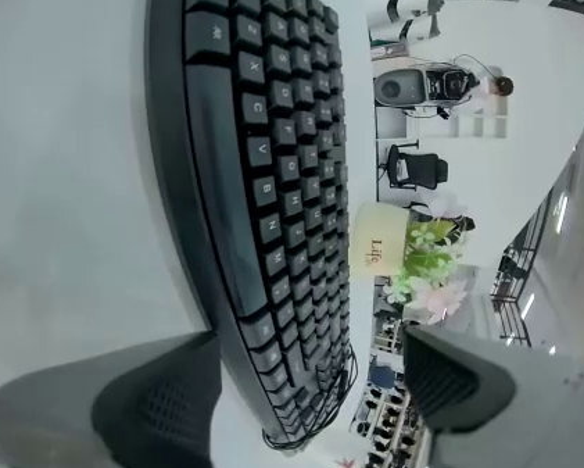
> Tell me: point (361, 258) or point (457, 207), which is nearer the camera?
point (361, 258)
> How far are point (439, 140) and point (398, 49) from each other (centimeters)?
123 cm
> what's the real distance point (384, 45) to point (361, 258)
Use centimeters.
268 cm
